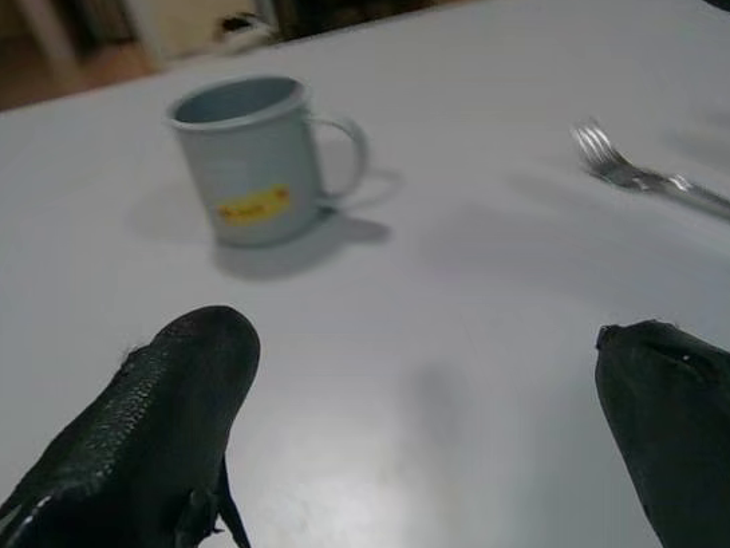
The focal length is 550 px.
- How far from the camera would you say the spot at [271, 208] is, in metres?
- 0.314 metres.
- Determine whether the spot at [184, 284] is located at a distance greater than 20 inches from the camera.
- No.
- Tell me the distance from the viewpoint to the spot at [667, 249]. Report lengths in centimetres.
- 27.5 centimetres.
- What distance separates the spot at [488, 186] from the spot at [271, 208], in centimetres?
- 13.9 centimetres.
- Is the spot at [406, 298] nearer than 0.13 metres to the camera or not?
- No.
